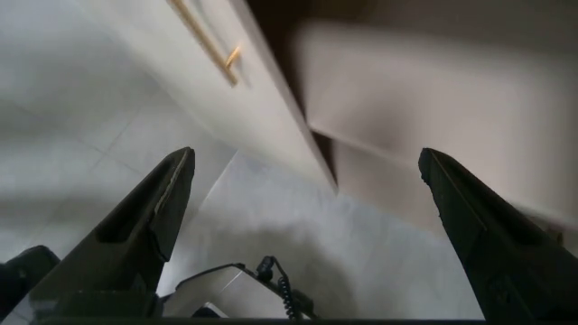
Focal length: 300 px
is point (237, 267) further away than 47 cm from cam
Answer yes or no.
Yes.
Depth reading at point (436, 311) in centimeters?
63.9
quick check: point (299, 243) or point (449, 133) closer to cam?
point (449, 133)
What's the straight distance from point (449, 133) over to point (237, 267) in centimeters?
46.1
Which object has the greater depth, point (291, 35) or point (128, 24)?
point (291, 35)
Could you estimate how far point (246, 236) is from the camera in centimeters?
88.3
